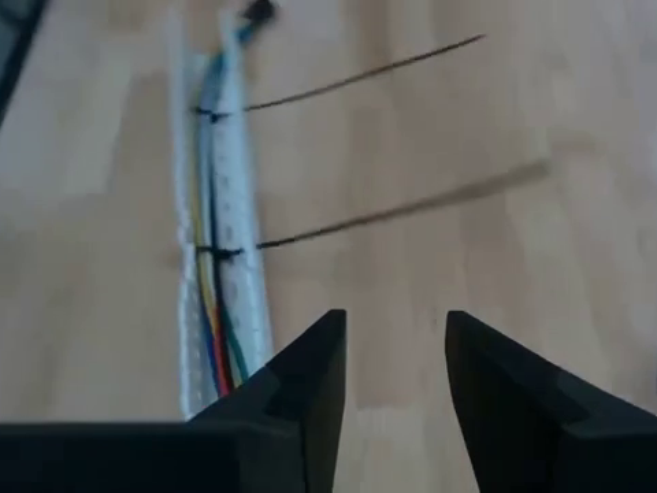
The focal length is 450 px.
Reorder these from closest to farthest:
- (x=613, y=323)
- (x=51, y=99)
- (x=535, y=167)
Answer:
(x=613, y=323) < (x=535, y=167) < (x=51, y=99)

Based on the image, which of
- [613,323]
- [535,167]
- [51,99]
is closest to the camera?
[613,323]

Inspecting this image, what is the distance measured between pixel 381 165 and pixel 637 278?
0.222 meters

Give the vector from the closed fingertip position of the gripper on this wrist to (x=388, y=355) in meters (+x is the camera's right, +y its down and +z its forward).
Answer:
(0.026, 0.059, 0.209)

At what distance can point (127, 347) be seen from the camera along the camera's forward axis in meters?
0.335

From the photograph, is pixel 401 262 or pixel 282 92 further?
pixel 282 92

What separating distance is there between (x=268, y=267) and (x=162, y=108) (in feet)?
0.653

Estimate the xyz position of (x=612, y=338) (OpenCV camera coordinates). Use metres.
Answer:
(0.205, 0.067, 0.307)

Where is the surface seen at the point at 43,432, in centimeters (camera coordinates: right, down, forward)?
(-2.3, 1.5, 3.6)

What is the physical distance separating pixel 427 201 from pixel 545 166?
0.109 meters

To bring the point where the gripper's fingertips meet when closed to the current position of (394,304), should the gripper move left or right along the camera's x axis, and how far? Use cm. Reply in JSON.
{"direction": "right", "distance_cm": 3.4}

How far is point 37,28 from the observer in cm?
49.4

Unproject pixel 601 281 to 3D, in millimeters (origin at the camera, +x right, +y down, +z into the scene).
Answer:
(209, 27, 327)

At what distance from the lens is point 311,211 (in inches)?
14.73

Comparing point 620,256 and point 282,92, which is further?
point 282,92

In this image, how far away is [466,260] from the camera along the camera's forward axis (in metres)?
0.345

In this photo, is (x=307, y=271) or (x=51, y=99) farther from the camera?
(x=51, y=99)

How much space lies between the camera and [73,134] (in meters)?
0.426

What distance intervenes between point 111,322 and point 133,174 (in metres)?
0.134

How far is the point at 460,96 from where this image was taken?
41.3cm

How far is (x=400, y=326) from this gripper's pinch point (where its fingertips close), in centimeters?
22.5

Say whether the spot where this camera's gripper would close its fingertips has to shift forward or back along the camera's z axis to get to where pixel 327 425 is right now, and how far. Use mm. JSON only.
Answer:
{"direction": "back", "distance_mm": 29}

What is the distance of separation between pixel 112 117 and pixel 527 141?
386 millimetres

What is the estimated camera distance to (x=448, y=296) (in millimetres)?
334

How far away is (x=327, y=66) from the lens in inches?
17.32

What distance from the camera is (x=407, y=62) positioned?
1.437 ft
